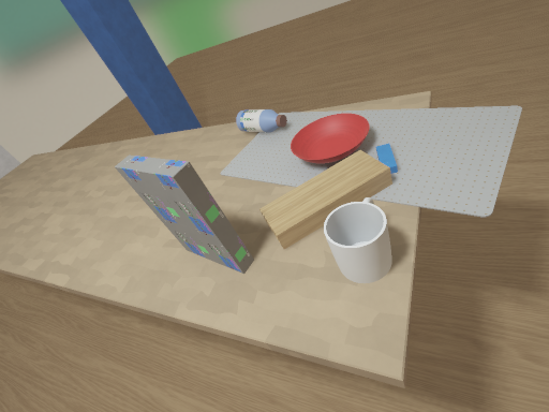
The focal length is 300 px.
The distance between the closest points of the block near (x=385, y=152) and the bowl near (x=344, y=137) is 2.5 centimeters.
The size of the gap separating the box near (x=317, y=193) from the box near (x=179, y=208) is 5.1 centimeters.
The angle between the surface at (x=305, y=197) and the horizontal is 0°.
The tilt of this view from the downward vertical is 52°.
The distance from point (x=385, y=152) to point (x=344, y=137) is 12.6 centimeters.
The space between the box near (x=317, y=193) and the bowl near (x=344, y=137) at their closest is 1.4 centimeters.
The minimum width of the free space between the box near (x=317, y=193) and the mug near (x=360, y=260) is 5.1 centimeters.
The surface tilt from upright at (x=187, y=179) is 0°.
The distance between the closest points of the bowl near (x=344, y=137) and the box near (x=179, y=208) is 21.8 centimeters.
